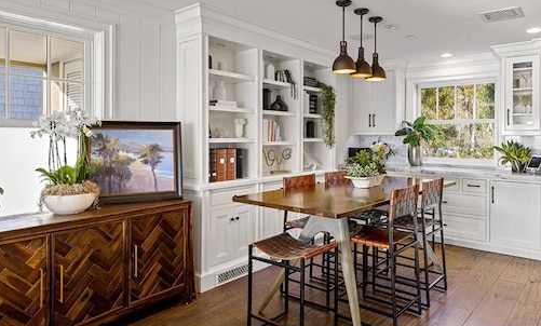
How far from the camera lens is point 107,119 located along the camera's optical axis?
3.37 metres

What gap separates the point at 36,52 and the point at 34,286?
5.50ft

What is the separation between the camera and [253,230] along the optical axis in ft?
13.7

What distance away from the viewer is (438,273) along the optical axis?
371 cm

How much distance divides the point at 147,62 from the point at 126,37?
0.25 m

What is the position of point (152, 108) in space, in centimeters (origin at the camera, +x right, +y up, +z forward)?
(-102, 47, 363)

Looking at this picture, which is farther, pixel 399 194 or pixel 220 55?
pixel 220 55

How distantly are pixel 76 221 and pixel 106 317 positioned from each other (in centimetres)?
71

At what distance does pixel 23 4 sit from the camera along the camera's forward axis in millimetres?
2886

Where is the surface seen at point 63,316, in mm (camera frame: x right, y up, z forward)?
(-1281, -954, 2615)

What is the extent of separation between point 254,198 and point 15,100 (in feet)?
5.94

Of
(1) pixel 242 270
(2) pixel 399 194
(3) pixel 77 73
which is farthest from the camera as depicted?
(1) pixel 242 270

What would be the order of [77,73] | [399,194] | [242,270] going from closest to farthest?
1. [399,194]
2. [77,73]
3. [242,270]

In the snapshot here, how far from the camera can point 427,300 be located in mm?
3213

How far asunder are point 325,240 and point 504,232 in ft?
7.53

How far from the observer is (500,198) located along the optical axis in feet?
15.1

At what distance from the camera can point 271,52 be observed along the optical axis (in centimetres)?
435

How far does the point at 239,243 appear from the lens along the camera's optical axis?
13.2ft

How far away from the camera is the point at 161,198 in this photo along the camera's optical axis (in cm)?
337

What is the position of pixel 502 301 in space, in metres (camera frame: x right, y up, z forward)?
(1.91, -1.14, 3.29)

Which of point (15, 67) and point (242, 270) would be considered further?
point (242, 270)

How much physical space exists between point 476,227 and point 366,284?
2109mm

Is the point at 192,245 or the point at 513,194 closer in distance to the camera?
the point at 192,245
